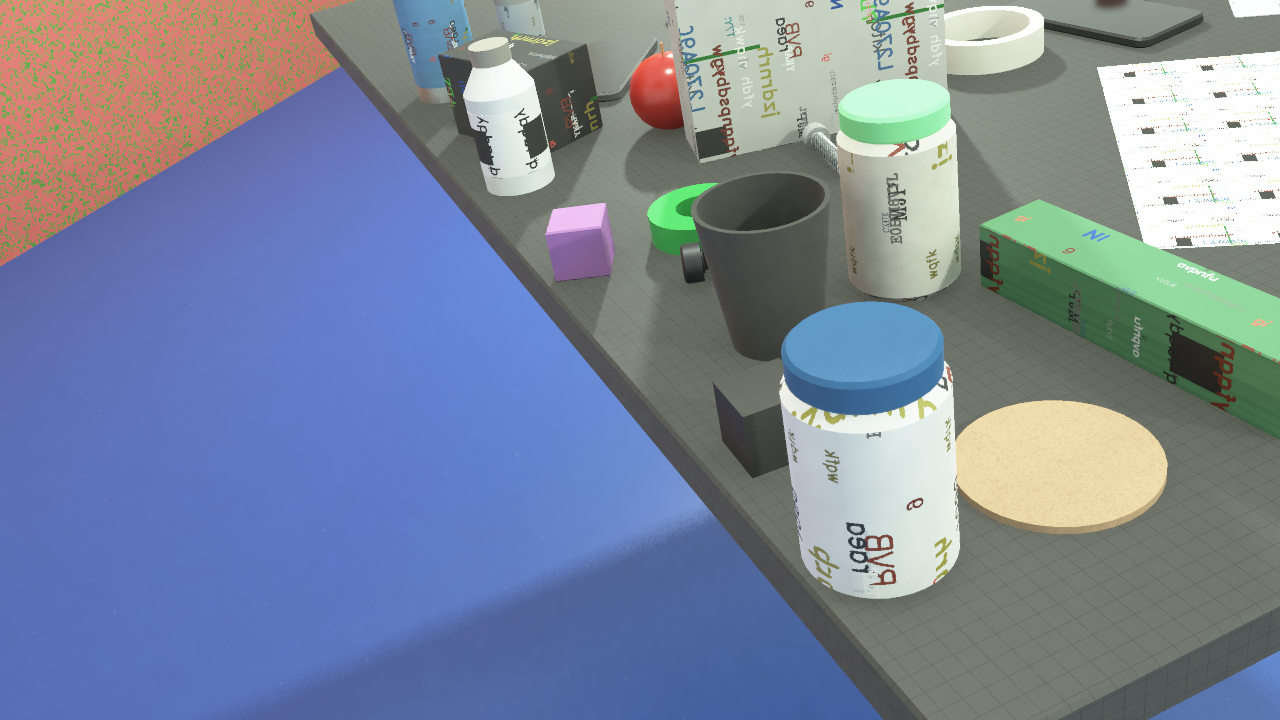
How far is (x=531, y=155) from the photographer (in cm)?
91.9

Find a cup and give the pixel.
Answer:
(765,261)

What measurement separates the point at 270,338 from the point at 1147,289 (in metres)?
1.93

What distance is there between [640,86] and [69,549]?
4.281ft

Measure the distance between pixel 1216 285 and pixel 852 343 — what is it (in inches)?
9.06

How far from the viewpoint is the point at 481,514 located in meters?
1.72

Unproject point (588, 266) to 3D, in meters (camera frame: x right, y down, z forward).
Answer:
(-0.033, -0.060, 0.790)

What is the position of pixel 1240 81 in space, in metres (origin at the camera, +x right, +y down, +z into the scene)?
(0.432, -0.200, 0.879)

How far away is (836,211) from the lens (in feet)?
2.67

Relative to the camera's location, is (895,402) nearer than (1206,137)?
Yes

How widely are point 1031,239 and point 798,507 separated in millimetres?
245

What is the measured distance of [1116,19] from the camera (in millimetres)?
1004

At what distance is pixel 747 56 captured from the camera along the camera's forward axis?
884mm

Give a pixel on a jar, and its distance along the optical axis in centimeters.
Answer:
(899, 189), 66.0 centimeters

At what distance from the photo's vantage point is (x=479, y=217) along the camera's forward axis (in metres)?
0.93

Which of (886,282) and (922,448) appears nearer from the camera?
(922,448)

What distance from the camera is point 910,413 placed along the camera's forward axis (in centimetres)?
45.7

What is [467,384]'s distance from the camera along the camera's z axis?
6.631 feet

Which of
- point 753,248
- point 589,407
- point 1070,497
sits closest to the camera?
point 1070,497
